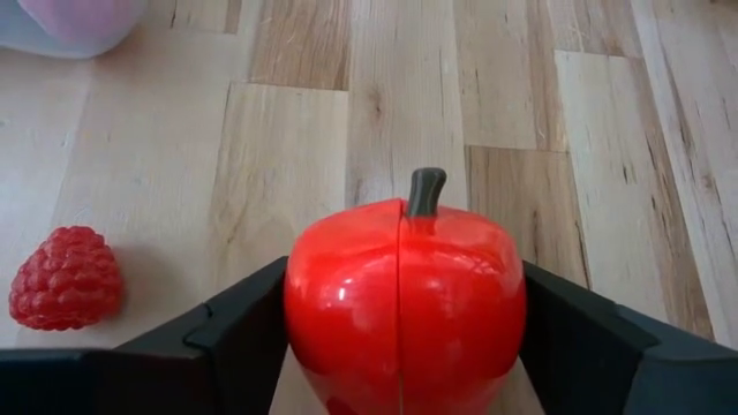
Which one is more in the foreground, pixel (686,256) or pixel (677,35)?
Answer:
pixel (686,256)
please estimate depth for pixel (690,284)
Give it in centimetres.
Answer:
13.4
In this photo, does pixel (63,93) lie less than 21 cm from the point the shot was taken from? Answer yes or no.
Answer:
Yes.
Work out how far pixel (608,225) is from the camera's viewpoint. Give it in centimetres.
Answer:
13.7
